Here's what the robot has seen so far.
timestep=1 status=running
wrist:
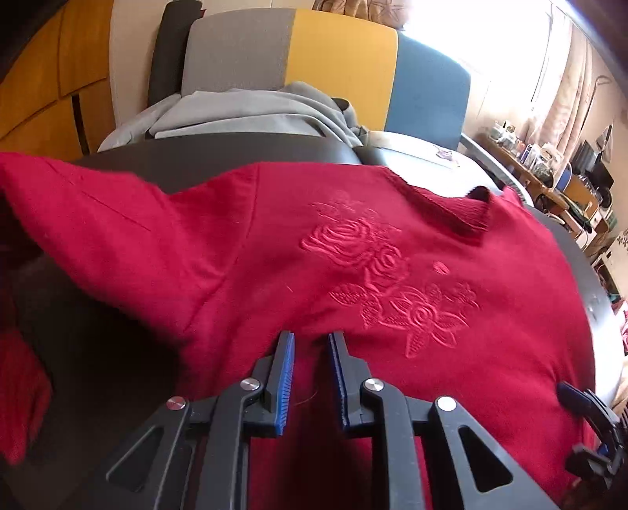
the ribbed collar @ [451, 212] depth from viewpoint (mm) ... 185
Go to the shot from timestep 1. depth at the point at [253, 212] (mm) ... 157
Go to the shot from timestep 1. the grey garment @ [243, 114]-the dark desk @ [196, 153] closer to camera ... dark desk
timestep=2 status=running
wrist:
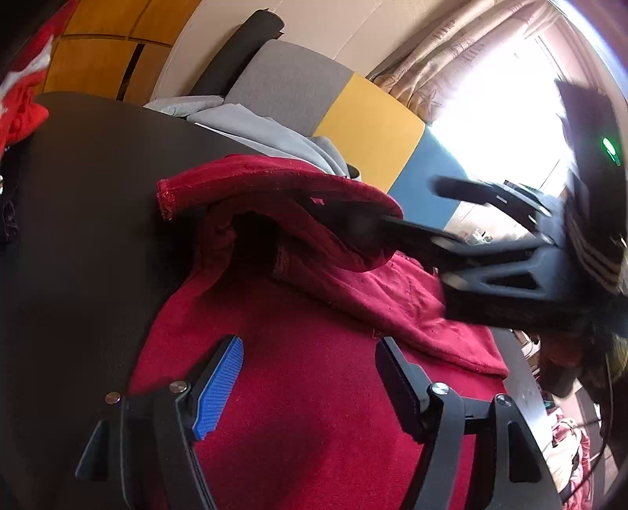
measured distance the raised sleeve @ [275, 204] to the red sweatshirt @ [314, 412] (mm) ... 119
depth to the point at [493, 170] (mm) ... 1084
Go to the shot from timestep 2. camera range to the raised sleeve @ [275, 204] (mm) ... 137
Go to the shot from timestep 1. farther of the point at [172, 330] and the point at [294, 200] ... point at [294, 200]
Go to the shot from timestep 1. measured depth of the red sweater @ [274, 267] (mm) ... 134
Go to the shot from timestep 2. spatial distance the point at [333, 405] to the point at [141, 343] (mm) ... 111
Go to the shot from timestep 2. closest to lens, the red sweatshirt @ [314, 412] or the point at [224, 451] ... point at [224, 451]
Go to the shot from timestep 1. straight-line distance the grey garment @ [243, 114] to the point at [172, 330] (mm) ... 578
